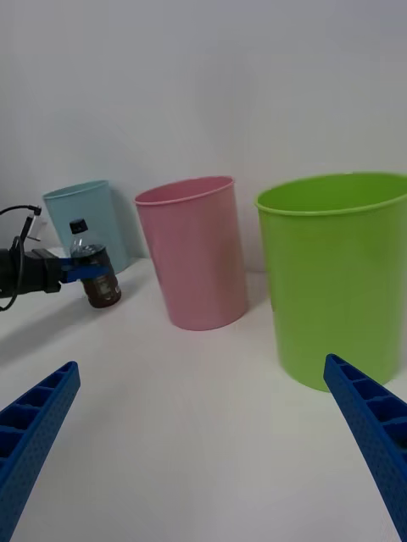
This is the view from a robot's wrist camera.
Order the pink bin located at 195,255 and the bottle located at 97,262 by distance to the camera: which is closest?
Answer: pink bin
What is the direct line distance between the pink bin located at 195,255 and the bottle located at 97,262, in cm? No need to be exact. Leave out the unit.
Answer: 25
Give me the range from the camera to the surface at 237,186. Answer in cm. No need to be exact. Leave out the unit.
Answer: 59
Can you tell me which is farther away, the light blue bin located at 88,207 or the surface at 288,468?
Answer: light blue bin located at 88,207
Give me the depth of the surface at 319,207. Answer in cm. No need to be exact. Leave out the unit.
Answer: 40
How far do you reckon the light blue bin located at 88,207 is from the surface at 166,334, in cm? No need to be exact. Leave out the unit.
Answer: 37
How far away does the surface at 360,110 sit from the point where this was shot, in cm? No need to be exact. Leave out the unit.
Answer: 43
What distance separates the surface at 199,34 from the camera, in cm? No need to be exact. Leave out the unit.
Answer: 51
